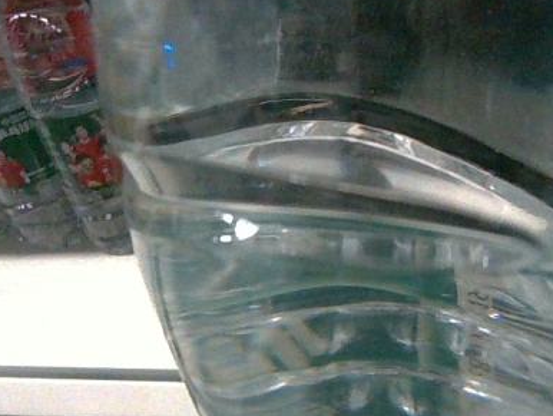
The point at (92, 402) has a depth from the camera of 13.8 in.
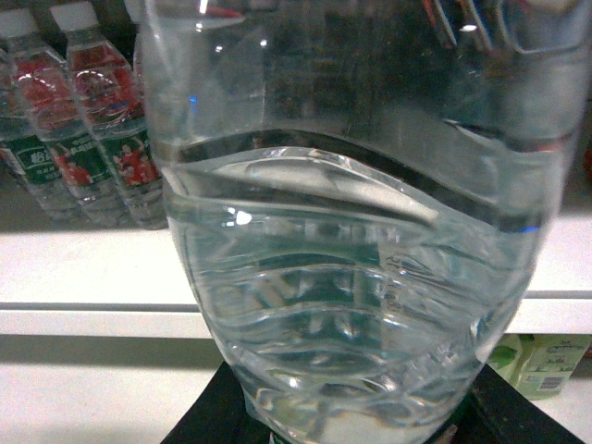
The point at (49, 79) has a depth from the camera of 13.3 in.
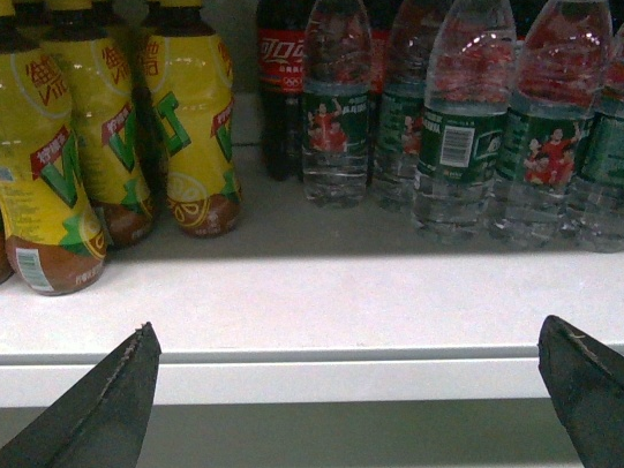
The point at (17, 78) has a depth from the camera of 10.7 in.
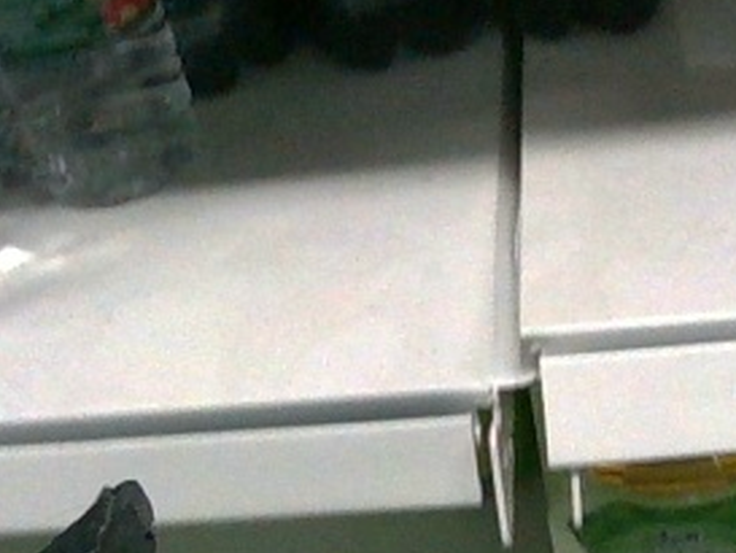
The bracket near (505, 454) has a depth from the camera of 12.2 in.
